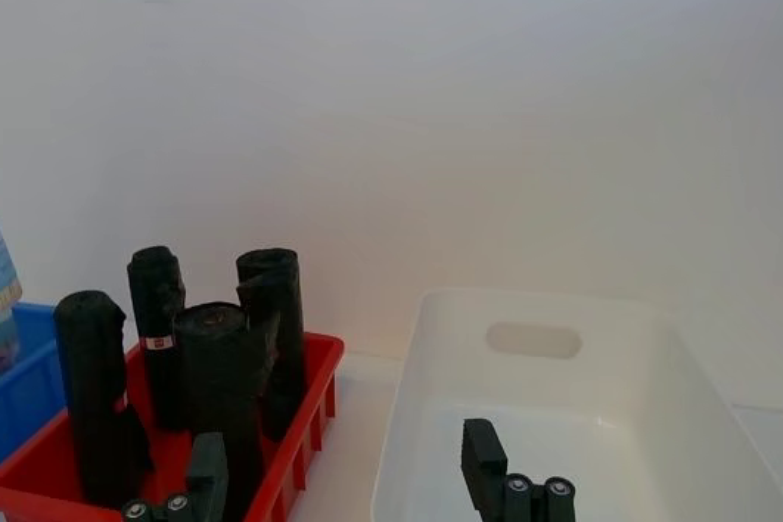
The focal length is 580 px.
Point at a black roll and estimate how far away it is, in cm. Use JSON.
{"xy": [112, 447], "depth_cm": 39.5}
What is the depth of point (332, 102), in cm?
53.5
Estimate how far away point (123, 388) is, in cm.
39.0
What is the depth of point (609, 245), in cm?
51.4
